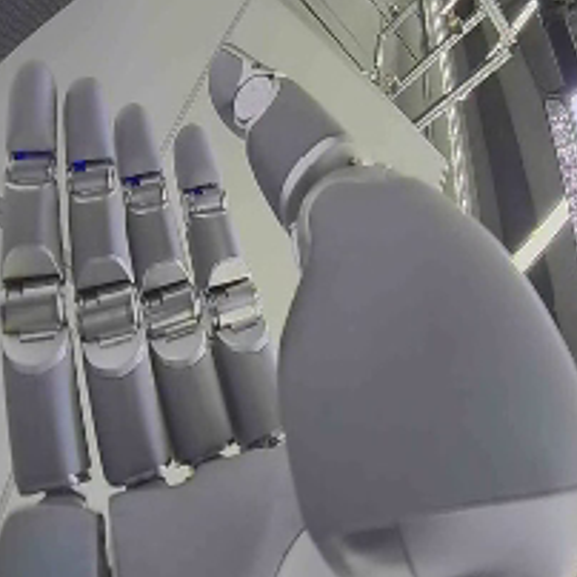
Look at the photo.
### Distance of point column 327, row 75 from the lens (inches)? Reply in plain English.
The range from the camera to point column 327, row 75 is 45 inches.

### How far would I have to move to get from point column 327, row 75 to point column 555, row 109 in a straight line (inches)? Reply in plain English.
Point column 327, row 75 and point column 555, row 109 sit about 30 inches from each other.

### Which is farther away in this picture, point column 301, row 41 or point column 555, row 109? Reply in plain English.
From the camera's viewpoint, the farther of point column 301, row 41 and point column 555, row 109 is point column 301, row 41.

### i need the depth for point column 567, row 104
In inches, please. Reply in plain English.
In camera coordinates, point column 567, row 104 has a depth of 20 inches.

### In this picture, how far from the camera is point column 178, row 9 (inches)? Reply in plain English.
Point column 178, row 9 has a depth from the camera of 40 inches.

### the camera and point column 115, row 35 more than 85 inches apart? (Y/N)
N

